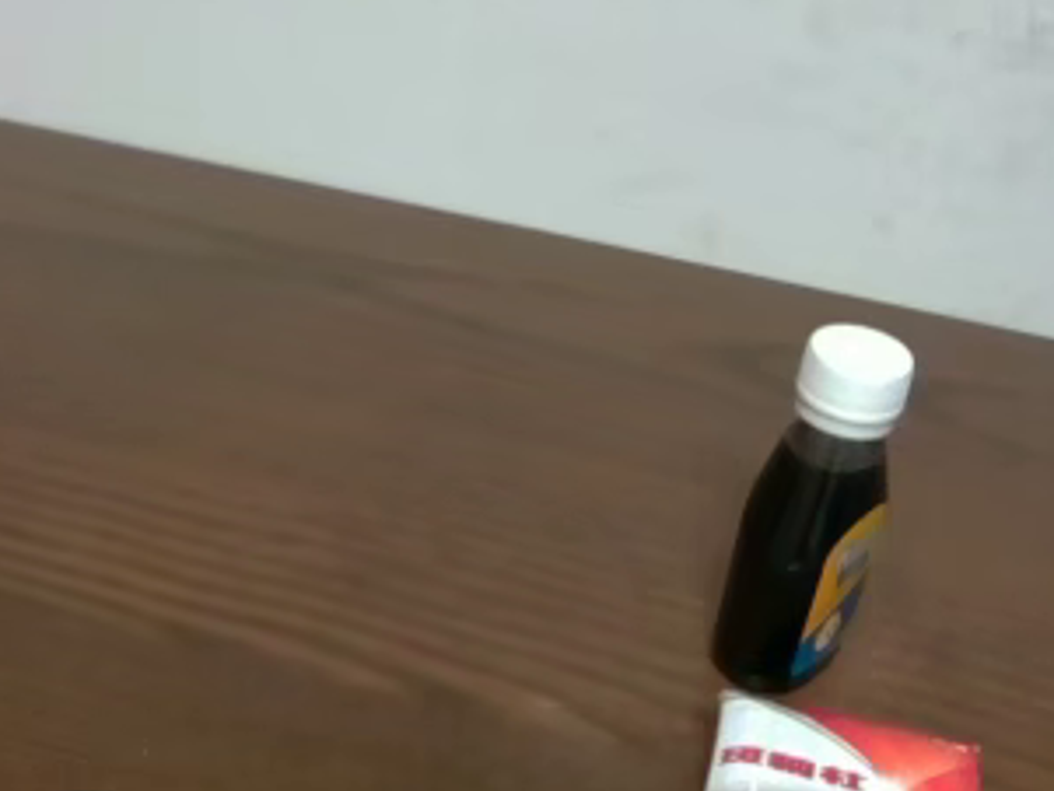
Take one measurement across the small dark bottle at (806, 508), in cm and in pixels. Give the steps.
True size ≈ 3.9 cm
Edges: (754, 492), (881, 531)
Size in the image = sqrt((881 - 754)^2 + (531 - 492)^2) = 133 px
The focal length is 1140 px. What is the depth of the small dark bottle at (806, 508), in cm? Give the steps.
Distance from the camera = focal length * true size / size in the image = 1140 * 3.9 / 133 = 33.4 cm
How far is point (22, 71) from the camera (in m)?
0.618
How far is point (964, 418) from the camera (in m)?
0.518
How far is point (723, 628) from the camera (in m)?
0.354
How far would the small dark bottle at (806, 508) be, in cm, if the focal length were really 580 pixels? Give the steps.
Distance from the camera = focal length * true size / size in the image = 580 * 3.9 / 133 = 17.0 cm
